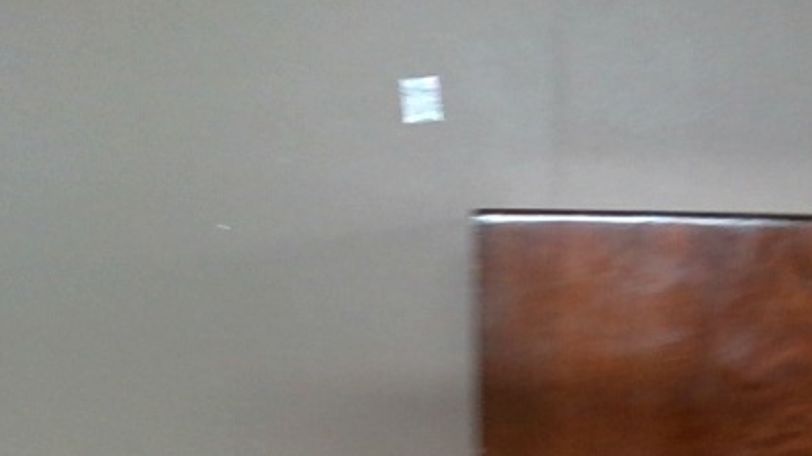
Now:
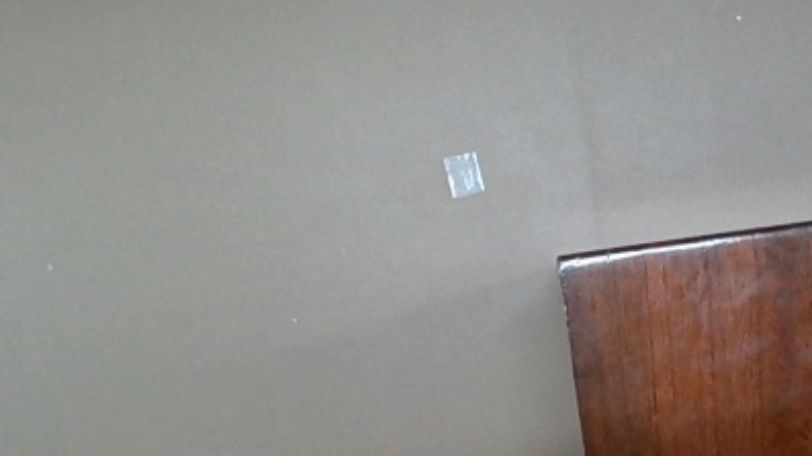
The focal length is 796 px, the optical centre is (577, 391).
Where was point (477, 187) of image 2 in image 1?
[432, 115]
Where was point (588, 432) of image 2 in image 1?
[482, 399]
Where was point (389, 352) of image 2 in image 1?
[318, 276]
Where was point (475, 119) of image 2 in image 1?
[440, 42]
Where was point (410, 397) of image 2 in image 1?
[334, 326]
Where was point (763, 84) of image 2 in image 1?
[751, 54]
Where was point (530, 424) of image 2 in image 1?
[455, 372]
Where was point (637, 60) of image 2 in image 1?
[621, 5]
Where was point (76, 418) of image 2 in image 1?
out of view
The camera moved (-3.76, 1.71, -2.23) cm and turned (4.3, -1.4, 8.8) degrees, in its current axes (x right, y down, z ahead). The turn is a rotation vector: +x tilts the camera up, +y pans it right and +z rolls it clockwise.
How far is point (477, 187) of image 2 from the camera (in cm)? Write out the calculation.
In image 1: (432, 115)
Lens distortion: small
Without the rotation = (432, 115) rotated by (-4.3, 1.4, -8.8) degrees = (420, 204)
Parallax in x = 420 − 477 = -57 px
Pixels from centre = 420 − 577 = -157 px
Depth = (focal length × move right − pixels from centre × move ahead) / parallax = (796 × (-3.76) − (-157) × (-2.23)) / (-57) = (-2992.96 − 350.11) / (-57) = -3343.07 / (-57) = 58.7 cm
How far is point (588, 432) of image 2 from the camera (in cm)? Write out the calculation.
In image 1: (482, 399)
Lens distortion: small
Without the rotation = (482, 399) rotated by (-4.3, 1.4, -8.8) degrees = (508, 472)
Parallax in x = 508 − 588 = -80 px
Pixels from centre = 508 − 577 = -69 px
Depth = (focal length × move right − pixels from centre × move ahead) / parallax = (796 × (-3.76) − (-69) × (-2.23)) / (-80) = (-2992.96 − 153.87) / (-80) = -3146.83 / (-80) = 39.3 cm
